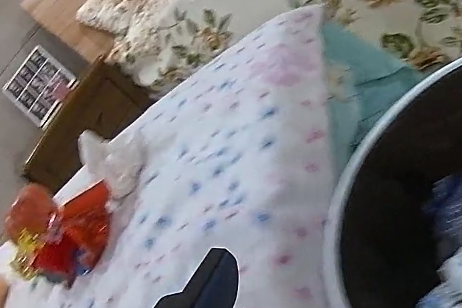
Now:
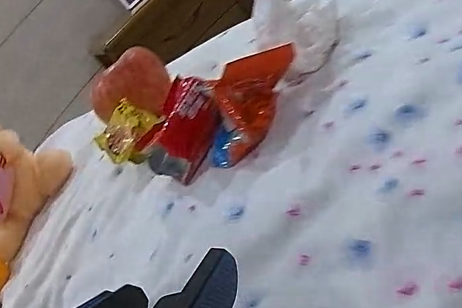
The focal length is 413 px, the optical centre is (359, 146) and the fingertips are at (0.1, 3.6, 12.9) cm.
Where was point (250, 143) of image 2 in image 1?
[94, 255]
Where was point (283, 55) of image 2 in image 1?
[100, 190]
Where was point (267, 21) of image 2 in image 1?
[88, 162]
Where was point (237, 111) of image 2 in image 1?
[81, 235]
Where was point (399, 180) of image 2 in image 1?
[150, 272]
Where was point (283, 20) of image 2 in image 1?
[99, 161]
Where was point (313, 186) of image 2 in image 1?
[119, 281]
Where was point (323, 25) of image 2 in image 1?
[127, 157]
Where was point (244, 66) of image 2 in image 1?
[75, 204]
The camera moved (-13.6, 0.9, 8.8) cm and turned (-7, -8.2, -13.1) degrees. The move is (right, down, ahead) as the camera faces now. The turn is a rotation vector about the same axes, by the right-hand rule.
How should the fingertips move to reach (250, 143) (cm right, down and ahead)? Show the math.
Same point in image 1: (94, 255)
Lens distortion: too large to triangulate
Depth by eye ≈ 25.7 cm
Right of the camera = (x − centre x) × depth ÷ focal length = (250 − 359) × 25.7 ÷ 413 = -6.8 cm
Down from the camera = (y − centre y) × depth ÷ focal length = (143 − 146) × 25.7 ÷ 413 = -0.2 cm
From the fingertips = (right, down, depth) − fingertips = (-6.8, -0.2, 25.7) − (0.1, 3.6, 12.9) = (-6.9, -3.8, 12.8) cm
Between the fingers? no
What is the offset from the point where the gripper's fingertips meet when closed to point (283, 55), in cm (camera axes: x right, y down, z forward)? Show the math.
Same point in image 1: (100, 190)
Lens distortion: too large to triangulate
Depth by eye ≈ 26.2 cm
Right of the camera ≈ -5.0 cm
Down from the camera ≈ -5.9 cm
From the fingertips = (right, down, depth) − fingertips = (-5.0, -5.9, 26.2) − (0.1, 3.6, 12.9) = (-5.1, -9.5, 13.3) cm
Between the fingers? no
